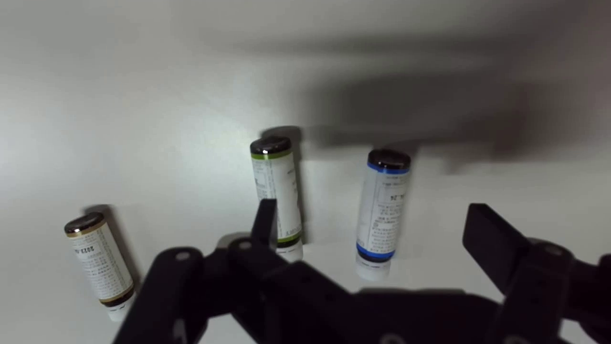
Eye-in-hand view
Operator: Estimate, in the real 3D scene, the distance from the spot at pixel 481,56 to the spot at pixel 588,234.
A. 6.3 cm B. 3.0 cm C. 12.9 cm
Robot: C. 12.9 cm
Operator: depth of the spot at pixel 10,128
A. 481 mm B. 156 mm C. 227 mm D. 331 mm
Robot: C. 227 mm
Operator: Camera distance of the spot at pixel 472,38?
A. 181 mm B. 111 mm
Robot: A. 181 mm
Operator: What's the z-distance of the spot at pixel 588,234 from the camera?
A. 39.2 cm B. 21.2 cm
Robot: B. 21.2 cm
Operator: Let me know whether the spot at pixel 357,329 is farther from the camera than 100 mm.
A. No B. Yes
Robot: A. No
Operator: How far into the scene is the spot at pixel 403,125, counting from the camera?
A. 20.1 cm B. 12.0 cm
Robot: A. 20.1 cm
